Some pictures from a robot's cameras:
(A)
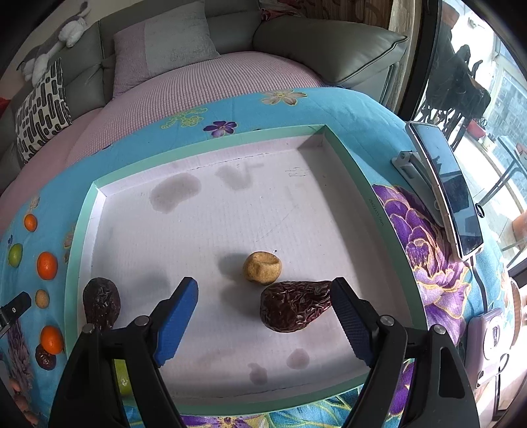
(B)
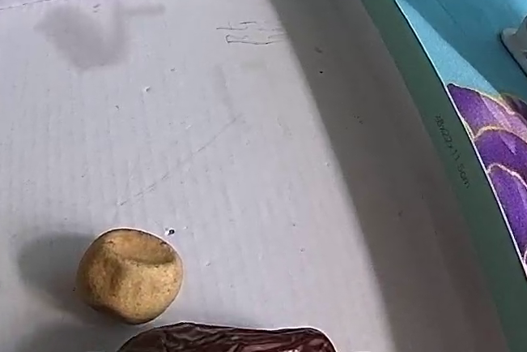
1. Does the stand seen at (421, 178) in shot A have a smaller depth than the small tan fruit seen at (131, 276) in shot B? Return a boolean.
False
